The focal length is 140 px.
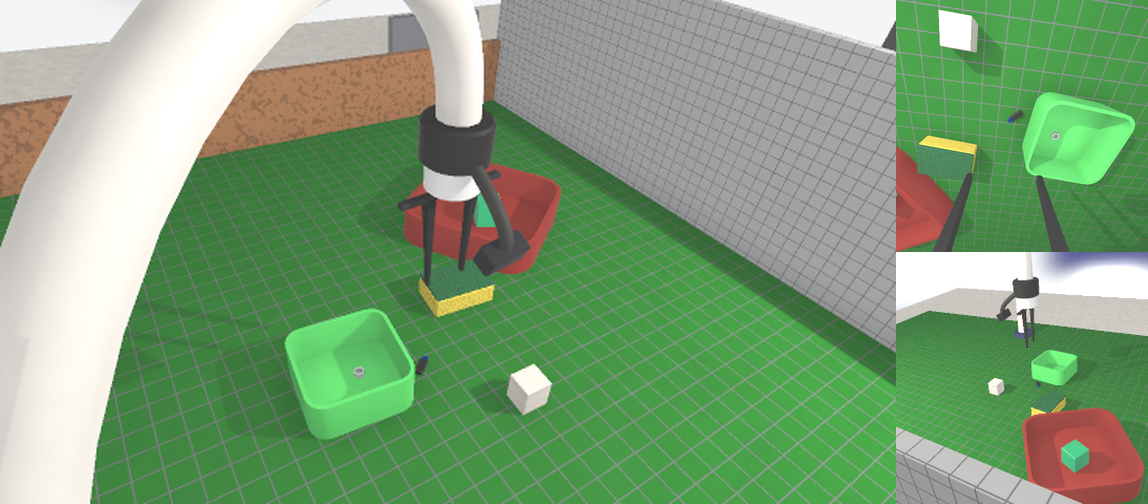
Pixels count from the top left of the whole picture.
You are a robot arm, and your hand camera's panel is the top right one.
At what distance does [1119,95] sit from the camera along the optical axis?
0.834 feet

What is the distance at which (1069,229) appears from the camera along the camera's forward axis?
0.41 meters

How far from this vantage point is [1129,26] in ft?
0.70

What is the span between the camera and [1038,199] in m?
0.35

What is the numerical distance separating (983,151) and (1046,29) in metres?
0.23

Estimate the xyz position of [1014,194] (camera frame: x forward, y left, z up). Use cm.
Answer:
(33.1, 2.0, -16.2)

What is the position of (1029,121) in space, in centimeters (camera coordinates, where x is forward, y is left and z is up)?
(25.5, -1.2, 0.7)

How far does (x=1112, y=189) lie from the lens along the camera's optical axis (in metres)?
0.35

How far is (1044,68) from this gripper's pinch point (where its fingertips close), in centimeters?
18.2

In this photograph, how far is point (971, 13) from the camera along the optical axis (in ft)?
0.60

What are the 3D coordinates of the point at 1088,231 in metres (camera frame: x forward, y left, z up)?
(0.416, -0.182, -0.298)

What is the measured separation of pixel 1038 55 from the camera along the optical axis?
0.21 meters

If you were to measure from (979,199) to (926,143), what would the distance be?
0.634 ft

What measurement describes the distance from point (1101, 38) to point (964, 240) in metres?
0.57

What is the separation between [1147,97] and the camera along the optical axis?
0.26 m

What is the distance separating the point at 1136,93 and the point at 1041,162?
0.20 m

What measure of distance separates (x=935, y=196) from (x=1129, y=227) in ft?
1.68

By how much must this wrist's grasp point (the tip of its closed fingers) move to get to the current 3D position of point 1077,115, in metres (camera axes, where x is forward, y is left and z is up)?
(0.158, -0.109, 0.055)

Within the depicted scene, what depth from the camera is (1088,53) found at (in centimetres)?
22.0

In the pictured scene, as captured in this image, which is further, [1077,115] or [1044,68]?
[1077,115]

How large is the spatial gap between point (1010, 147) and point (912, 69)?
0.21 m
